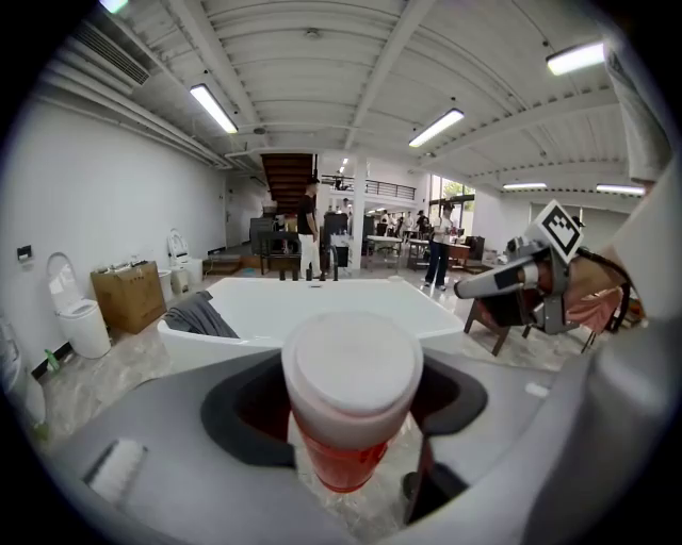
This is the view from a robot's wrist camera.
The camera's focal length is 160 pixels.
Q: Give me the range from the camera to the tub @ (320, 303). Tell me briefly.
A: Approximately 3.8 ft.
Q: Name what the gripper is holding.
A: A red bottle with a white cap
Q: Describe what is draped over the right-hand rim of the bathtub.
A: The grey cloth is draped over the left side of the bathtub, not the right.
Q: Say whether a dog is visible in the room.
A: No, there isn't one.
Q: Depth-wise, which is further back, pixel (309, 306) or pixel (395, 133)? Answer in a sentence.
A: Pixel (395, 133) is the more distant one.
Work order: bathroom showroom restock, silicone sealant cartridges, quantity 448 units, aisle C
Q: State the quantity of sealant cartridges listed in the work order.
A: 448 units
